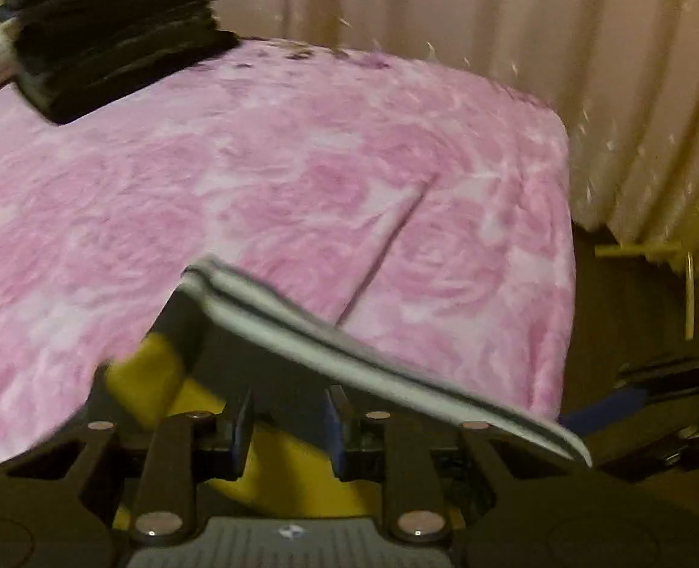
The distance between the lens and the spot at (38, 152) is 0.459 m.
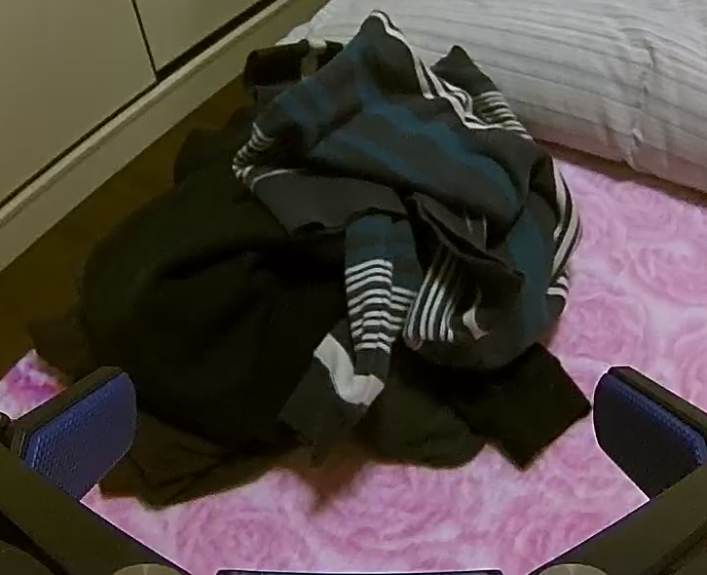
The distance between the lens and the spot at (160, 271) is 0.538 m.
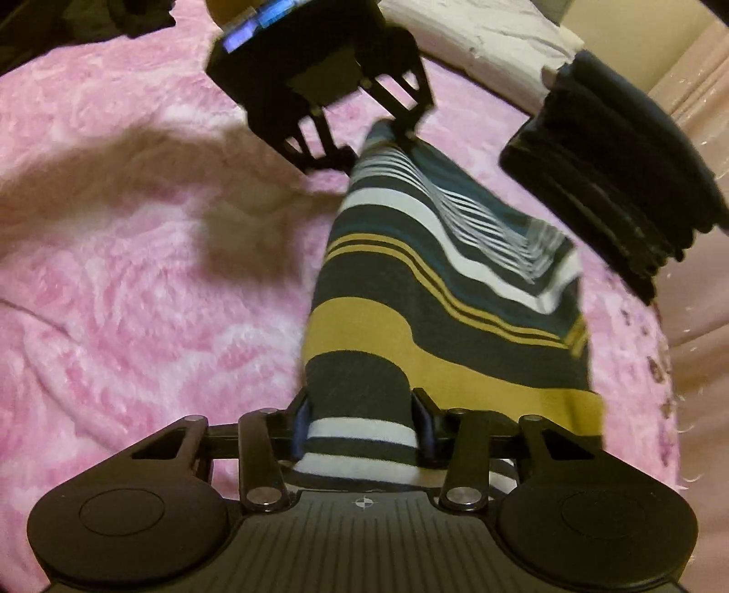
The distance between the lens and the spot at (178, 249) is 0.186 m.
